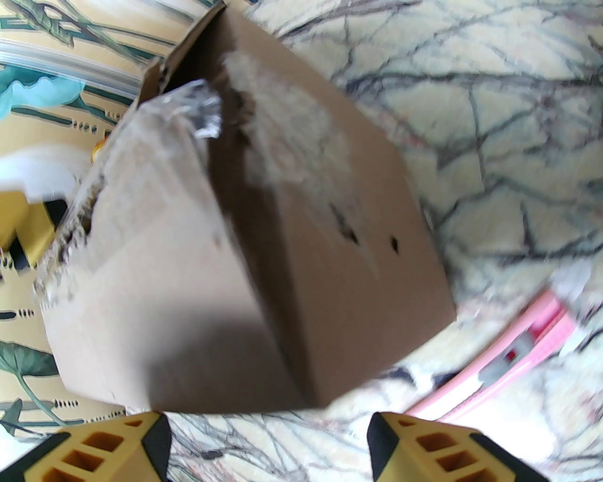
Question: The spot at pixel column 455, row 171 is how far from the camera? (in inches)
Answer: about 7.1in

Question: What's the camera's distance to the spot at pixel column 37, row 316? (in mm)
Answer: about 441mm

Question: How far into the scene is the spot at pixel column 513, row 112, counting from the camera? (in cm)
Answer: about 14.8cm

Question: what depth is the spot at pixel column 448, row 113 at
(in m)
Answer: about 0.182m

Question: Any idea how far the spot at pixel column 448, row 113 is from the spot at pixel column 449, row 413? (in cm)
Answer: about 20.8cm

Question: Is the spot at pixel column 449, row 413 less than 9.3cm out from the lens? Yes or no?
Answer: no

